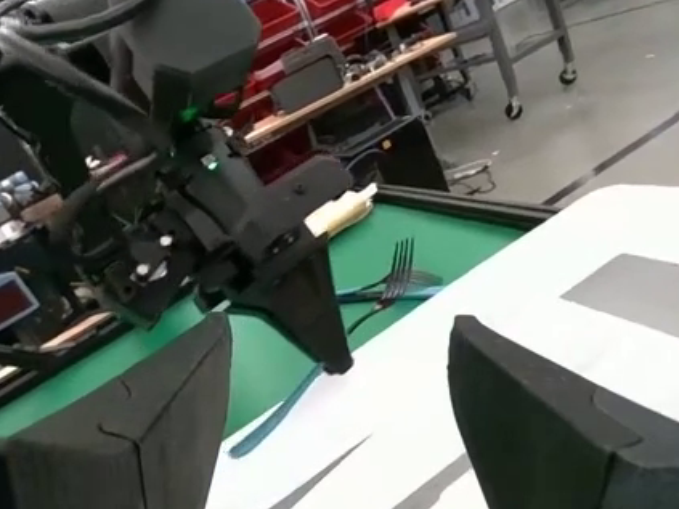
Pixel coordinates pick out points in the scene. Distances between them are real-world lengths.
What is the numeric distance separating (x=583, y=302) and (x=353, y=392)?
17.3 cm

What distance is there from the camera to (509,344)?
93 mm

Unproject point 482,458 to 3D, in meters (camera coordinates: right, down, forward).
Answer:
(0.024, 0.035, 0.092)

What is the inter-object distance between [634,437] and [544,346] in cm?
28.3

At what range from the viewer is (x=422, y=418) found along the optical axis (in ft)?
1.084

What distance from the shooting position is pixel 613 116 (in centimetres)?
345.3

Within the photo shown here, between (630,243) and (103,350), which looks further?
(103,350)

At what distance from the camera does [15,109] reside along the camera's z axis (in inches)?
17.52

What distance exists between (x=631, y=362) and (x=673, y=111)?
3498mm

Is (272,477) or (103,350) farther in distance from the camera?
(103,350)

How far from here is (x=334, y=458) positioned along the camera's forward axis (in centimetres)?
33.3

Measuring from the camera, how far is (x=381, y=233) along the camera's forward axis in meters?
0.652

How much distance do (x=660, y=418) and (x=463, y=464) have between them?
0.796ft

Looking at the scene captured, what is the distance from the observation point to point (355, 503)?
0.294 metres

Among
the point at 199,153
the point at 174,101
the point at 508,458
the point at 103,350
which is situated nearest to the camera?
the point at 508,458

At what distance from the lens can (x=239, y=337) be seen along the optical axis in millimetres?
561

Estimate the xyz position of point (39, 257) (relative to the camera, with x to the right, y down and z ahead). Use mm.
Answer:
(-1629, 18, 2654)

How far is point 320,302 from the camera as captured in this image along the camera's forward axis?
0.992 ft

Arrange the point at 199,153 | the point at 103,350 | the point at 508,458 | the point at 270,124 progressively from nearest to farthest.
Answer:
the point at 508,458
the point at 199,153
the point at 103,350
the point at 270,124

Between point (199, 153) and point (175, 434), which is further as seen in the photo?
point (199, 153)

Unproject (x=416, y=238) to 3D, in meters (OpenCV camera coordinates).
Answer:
(0.085, -0.019, 0.596)

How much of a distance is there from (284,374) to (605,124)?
352.2 cm

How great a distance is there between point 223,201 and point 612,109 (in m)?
3.853
